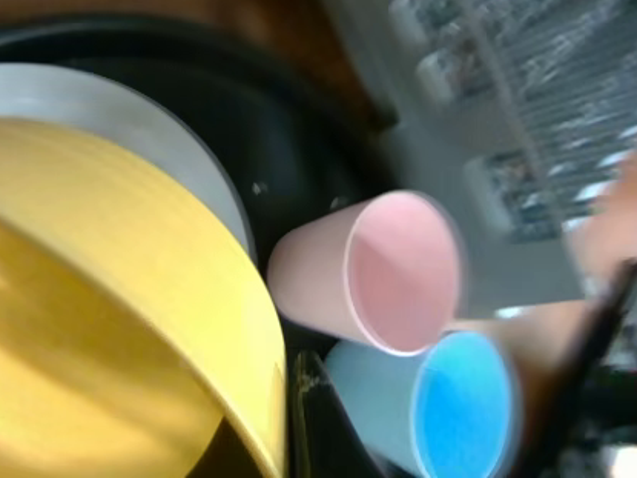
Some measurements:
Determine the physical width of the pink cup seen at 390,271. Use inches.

Around 3.9 in

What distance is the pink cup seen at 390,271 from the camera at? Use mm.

Around 272 mm

